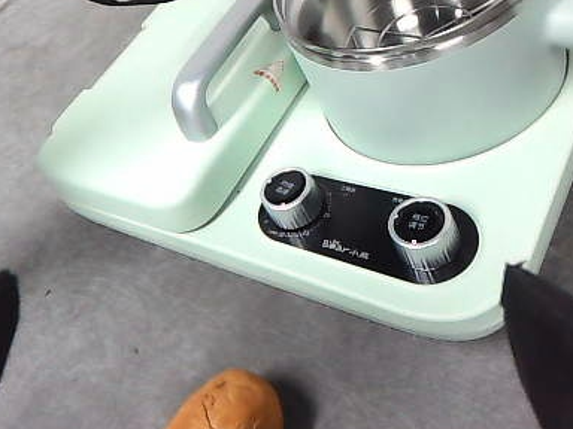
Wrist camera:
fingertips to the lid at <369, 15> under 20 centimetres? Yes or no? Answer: no
